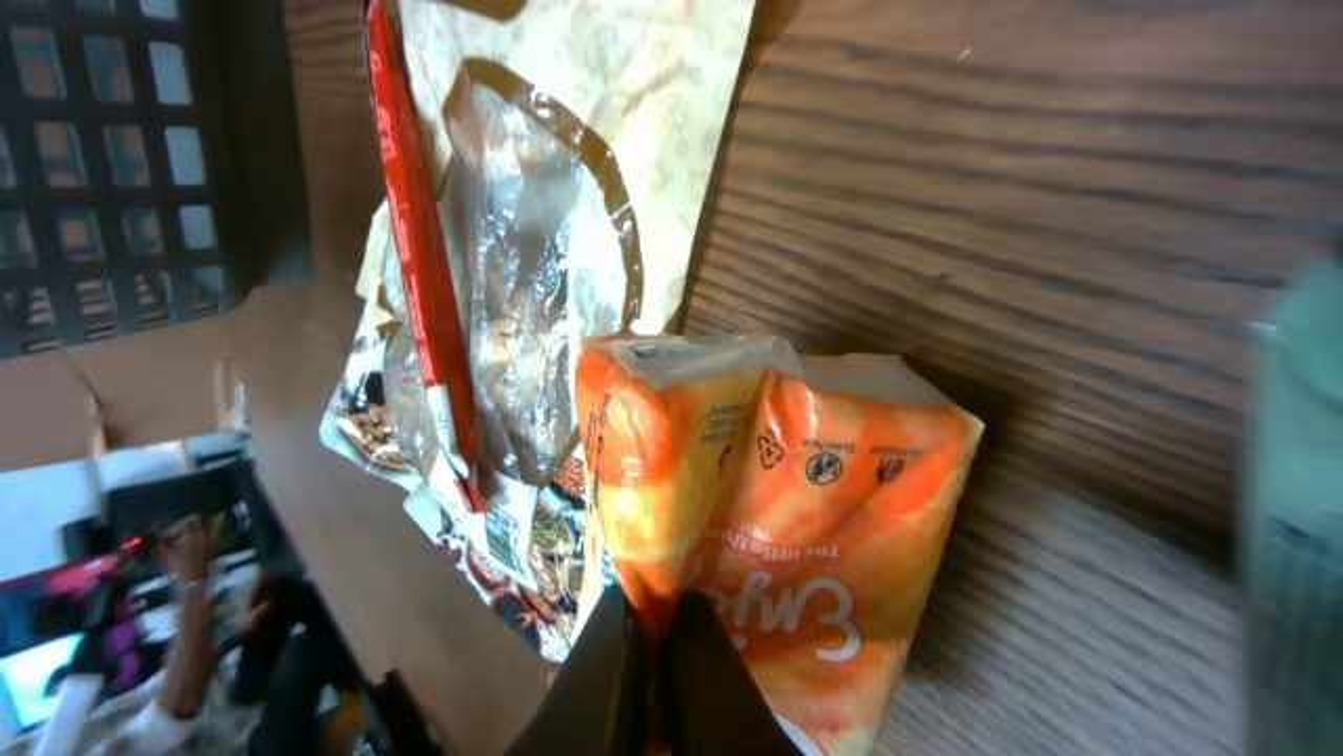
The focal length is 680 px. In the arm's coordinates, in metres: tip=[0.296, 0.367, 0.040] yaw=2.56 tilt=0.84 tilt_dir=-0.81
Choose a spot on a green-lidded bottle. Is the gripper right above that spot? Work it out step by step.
Green-lidded bottle: at (1293, 463)
Going straight down, the gripper lands at: (859, 518)
Error right in the picture: about 0.057 m
Error up in the picture: about 0.035 m
Picture right, in the arm's axes = (cos(yaw), sin(yaw)) = (cos(2.56), sin(2.56)) = (-0.836, 0.549)
Picture up, in the arm's axes = (-sin(yaw), cos(yaw)) = (-0.549, -0.836)
Move = error right * picture right + error up * picture up = 0.057 * (-0.836, 0.549) + 0.035 * (-0.549, -0.836) = (-0.067, 0.002) m
Goal = tip + move = (0.296, 0.367) + (-0.067, 0.002) = (0.229, 0.369) m
Distance to move = sqrt((-0.067)^2 + 0.002^2) = 0.067 m
Lined up (within 0.02 m)? 0.067 >= 0.02, so no
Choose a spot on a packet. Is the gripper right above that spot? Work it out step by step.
Packet: at (781, 460)
Going straight down, the gripper lands at: (859, 518)
Error right in the picture: about 0.010 m (measured parallel to the ground, though from here the point appears left of the landing spot)
Error up in the picture: about 0.025 m
Picture right, in the arm's axes = (cos(yaw), sin(yaw)) = (cos(2.56), sin(2.56)) = (-0.836, 0.549)
Picture up, in the arm's axes = (-sin(yaw), cos(yaw)) = (-0.549, -0.836)
Move = error right * picture right + error up * picture up = 0.010 * (-0.836, 0.549) + 0.025 * (-0.549, -0.836) = (-0.022, -0.015) m
Goal = tip + move = (0.296, 0.367) + (-0.022, -0.015) = (0.274, 0.352) m
Distance to move = sqrt((-0.022)^2 + (-0.015)^2) = 0.027 m
Lined up (within 0.02 m)? 0.027 >= 0.02, so no
